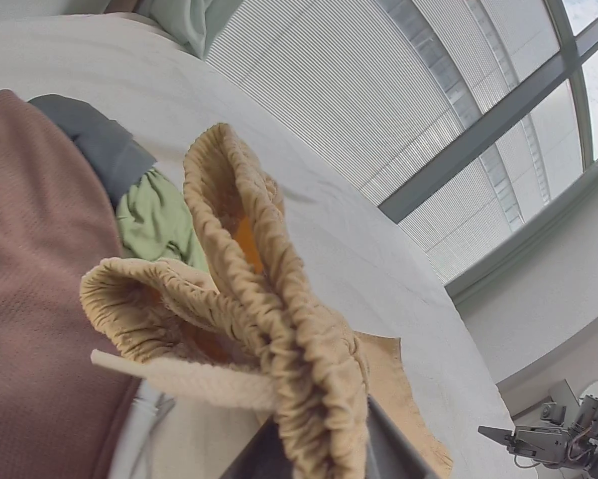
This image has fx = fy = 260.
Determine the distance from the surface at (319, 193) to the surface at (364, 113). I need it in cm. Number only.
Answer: 69.1
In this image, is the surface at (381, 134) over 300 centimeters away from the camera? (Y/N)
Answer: N
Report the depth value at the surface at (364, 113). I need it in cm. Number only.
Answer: 116.2
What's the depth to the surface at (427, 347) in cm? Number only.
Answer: 55.1
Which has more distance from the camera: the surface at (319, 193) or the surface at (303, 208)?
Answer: surface at (319, 193)
